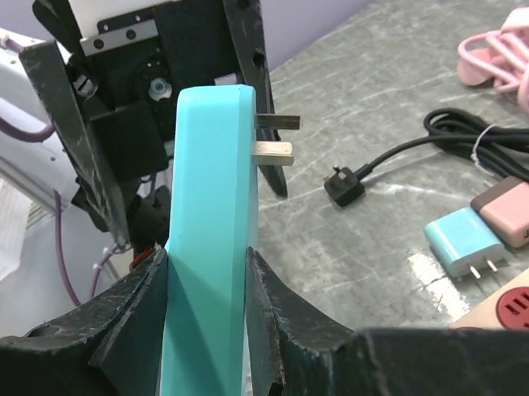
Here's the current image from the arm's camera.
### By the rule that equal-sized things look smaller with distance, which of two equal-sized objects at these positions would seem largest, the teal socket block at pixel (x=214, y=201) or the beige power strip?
the teal socket block

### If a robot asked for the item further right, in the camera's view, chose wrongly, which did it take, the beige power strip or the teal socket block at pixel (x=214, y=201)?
the teal socket block

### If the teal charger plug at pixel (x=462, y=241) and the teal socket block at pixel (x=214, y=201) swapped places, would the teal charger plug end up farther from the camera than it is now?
no

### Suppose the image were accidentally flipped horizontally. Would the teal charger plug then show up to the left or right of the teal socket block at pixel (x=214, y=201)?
left

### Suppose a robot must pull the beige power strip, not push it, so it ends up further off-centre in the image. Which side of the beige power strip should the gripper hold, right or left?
right

